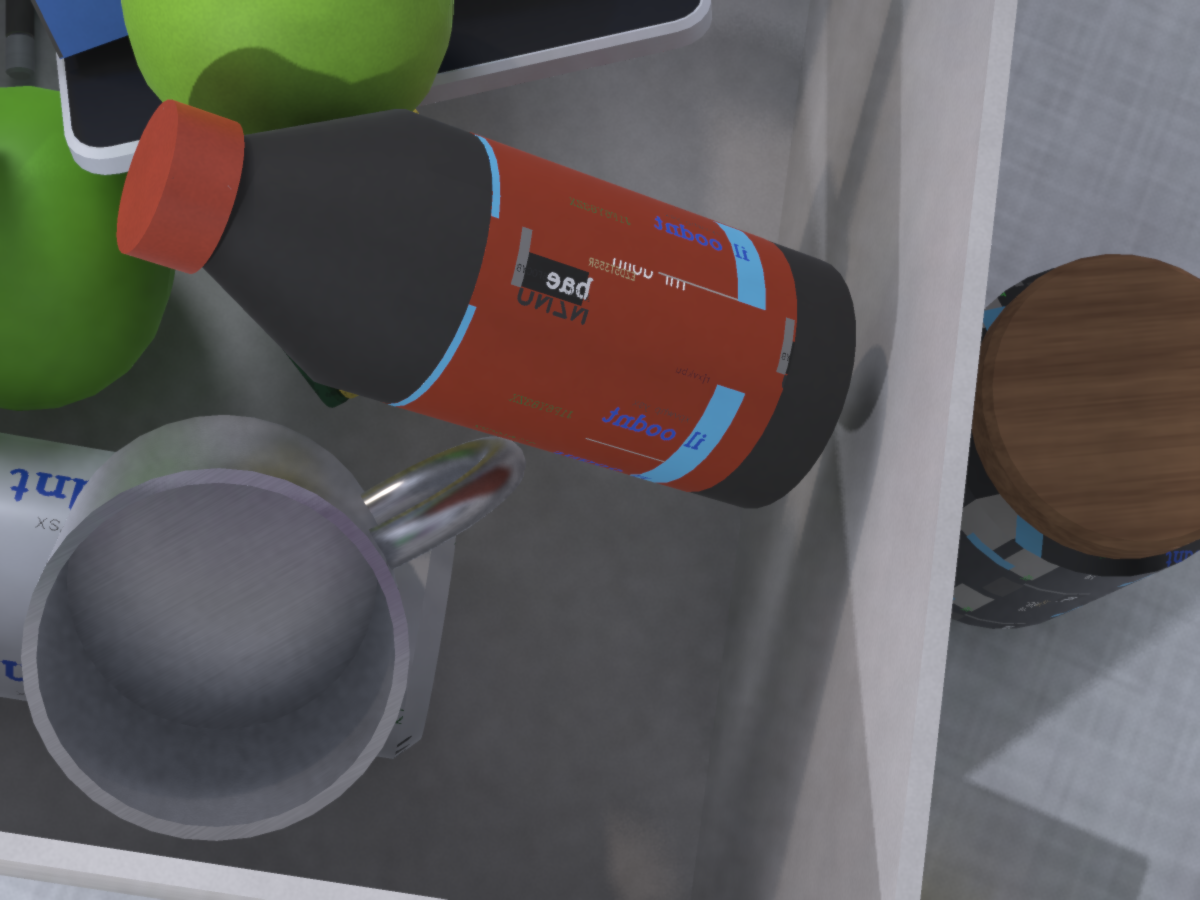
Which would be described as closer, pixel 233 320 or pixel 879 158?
pixel 879 158

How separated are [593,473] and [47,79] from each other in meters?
0.190

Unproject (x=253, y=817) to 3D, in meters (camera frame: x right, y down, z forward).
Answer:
(-0.073, 0.077, 0.462)

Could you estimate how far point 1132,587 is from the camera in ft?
2.078

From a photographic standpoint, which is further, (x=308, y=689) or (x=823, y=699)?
(x=308, y=689)

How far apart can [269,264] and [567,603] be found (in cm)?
22.2

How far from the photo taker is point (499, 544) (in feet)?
1.999

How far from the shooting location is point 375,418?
24.12 inches

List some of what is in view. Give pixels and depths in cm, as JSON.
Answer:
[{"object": "mug", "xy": [236, 620], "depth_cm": 52.5}, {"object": "jar", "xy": [1081, 440], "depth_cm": 51.8}]

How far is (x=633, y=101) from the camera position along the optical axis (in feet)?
2.111

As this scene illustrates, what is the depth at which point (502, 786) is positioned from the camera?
0.595 meters

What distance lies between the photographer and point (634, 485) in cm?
61.8

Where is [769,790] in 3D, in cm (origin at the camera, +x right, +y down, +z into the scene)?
(3.9, 7.9, 51.2)

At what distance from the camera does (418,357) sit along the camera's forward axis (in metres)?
0.414

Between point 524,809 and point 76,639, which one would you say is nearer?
point 76,639

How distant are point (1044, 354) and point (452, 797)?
199mm

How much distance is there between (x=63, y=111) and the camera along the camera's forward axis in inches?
19.22

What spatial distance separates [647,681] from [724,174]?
15.0 centimetres
